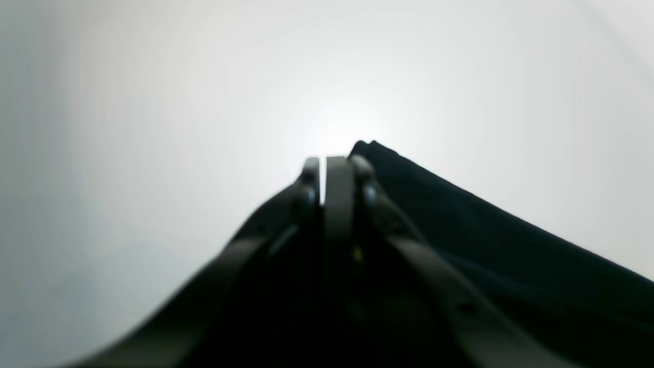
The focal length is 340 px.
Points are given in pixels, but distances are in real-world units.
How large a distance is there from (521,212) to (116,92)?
0.26 meters

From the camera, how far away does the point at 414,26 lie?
0.26m

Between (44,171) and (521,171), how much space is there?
0.28 meters

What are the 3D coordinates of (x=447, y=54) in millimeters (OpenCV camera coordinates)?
(89, -96, 252)

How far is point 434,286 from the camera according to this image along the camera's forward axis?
6.9 centimetres

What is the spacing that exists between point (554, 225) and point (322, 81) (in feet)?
0.58

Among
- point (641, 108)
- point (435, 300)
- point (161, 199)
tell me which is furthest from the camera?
point (641, 108)

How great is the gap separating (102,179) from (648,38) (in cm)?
43.4

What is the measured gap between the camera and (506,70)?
0.25 meters

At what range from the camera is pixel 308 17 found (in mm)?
246

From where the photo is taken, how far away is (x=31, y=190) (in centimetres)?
17.4

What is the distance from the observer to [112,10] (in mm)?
225

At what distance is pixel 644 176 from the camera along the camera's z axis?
236 millimetres

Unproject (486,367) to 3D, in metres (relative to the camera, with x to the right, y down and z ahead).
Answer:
(0.024, 0.027, 0.049)

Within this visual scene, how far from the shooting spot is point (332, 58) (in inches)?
9.26

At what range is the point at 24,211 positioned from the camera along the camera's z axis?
170mm

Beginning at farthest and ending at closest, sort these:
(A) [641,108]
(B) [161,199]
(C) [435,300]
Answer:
(A) [641,108], (B) [161,199], (C) [435,300]

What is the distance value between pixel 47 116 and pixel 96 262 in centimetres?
9.3

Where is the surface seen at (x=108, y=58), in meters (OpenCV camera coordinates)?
(-0.136, -0.077, 0.211)

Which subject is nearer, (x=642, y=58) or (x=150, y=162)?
(x=150, y=162)

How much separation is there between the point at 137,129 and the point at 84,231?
0.06 m

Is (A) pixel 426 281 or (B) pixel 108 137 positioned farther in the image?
(B) pixel 108 137

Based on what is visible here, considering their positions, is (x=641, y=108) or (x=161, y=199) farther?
(x=641, y=108)
